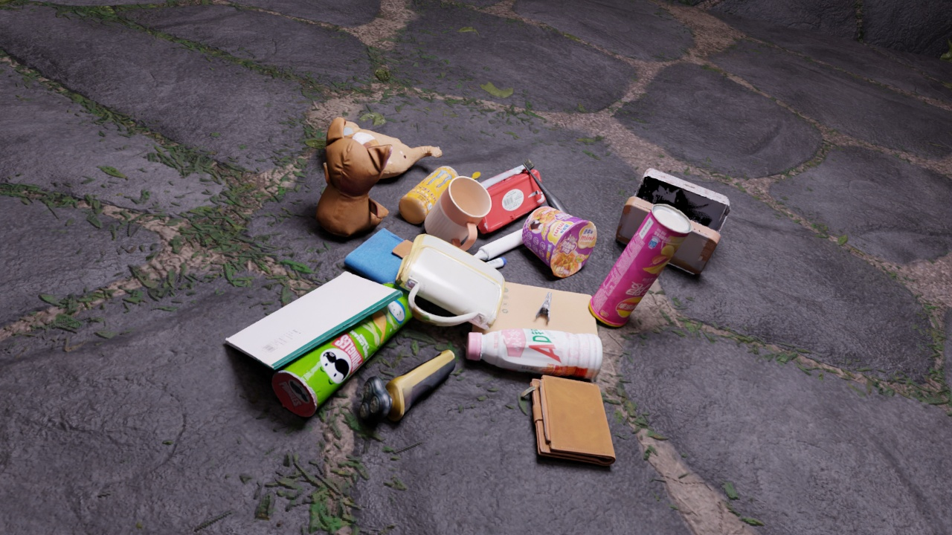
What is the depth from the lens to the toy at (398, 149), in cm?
134.8
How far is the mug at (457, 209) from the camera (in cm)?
118.8
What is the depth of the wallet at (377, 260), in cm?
112.9
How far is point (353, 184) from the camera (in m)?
1.087
